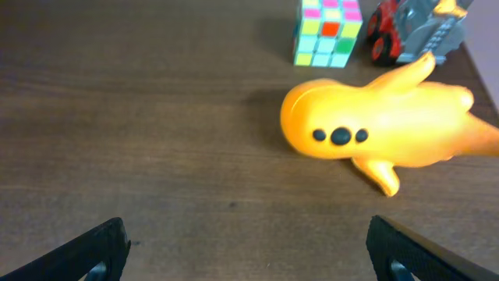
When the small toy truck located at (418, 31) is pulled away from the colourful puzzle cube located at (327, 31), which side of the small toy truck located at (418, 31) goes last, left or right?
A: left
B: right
A

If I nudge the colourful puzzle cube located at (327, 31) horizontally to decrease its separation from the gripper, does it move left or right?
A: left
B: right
A

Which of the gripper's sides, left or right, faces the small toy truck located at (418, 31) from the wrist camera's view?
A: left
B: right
B

